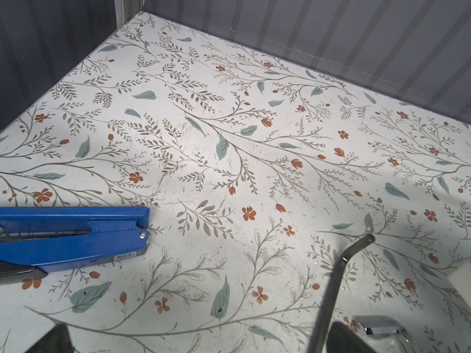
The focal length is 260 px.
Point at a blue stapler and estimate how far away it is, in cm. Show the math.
Position in the image: (37, 241)
Edges: (45, 207), (45, 275)
Apparent span = 275 − 207 = 68 px
Real span ≈ 5.2 cm
Distance = focal length × real span / apparent span = 260 × 5.2 / 68 = 19.9 cm
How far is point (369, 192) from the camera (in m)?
0.327
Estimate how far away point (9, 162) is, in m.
0.270
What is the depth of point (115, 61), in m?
0.394
